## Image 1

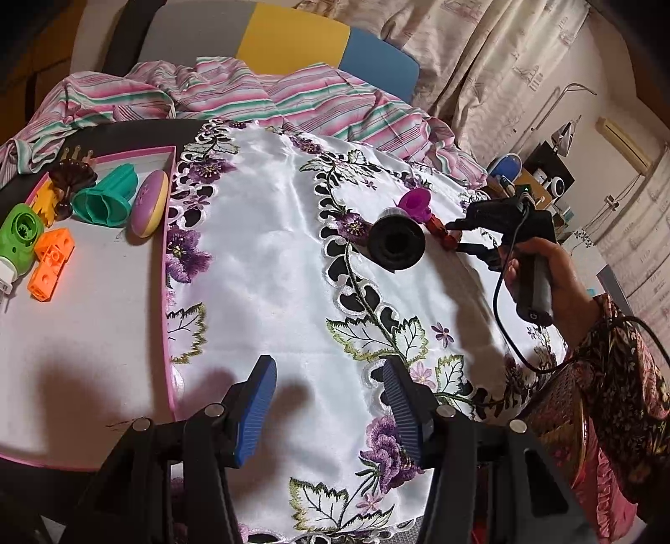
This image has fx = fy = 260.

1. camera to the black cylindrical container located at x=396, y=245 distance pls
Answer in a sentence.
The black cylindrical container located at x=396, y=245 lies at roughly 25.6cm from the camera.
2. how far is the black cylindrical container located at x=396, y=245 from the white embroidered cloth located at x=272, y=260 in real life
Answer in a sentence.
The distance of the white embroidered cloth located at x=272, y=260 from the black cylindrical container located at x=396, y=245 is about 12.6cm.
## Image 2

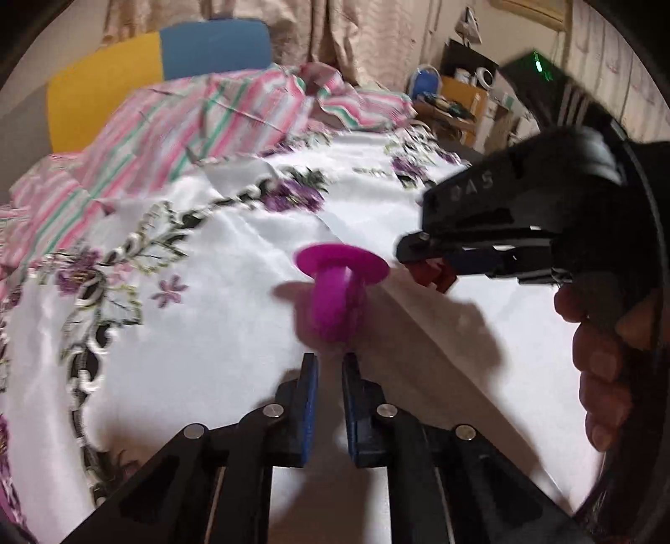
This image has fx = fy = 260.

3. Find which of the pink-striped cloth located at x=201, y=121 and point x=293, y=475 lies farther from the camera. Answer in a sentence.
For the pink-striped cloth located at x=201, y=121 versus point x=293, y=475, the deeper object is the pink-striped cloth located at x=201, y=121.
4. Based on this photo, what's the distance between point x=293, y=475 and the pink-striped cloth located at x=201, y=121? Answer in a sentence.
The real-world distance between point x=293, y=475 and the pink-striped cloth located at x=201, y=121 is approximately 52.5cm.
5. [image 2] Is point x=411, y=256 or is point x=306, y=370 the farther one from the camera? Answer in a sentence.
Between point x=411, y=256 and point x=306, y=370, the more distant from the lens is point x=411, y=256.
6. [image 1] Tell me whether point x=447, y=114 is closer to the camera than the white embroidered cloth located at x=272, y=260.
no
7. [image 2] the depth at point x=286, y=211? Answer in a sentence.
Point x=286, y=211 appears at a camera distance of 22.9cm.
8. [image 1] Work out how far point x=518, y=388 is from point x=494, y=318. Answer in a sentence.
Between point x=518, y=388 and point x=494, y=318, the distance is 10.5cm.
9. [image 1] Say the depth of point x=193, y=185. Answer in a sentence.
Point x=193, y=185 has a depth from the camera of 23.0cm.
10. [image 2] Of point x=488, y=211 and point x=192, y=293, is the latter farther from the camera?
yes
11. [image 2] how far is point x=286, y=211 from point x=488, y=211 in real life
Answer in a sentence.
The estimated distance from point x=286, y=211 to point x=488, y=211 is 19.0cm.
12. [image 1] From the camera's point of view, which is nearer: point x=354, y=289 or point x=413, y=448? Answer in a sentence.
Comparing point x=354, y=289 and point x=413, y=448, the smaller distance from the camera belongs to point x=413, y=448.
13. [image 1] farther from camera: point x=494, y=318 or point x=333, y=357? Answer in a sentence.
Measured from the camera, the farther of point x=494, y=318 and point x=333, y=357 is point x=494, y=318.
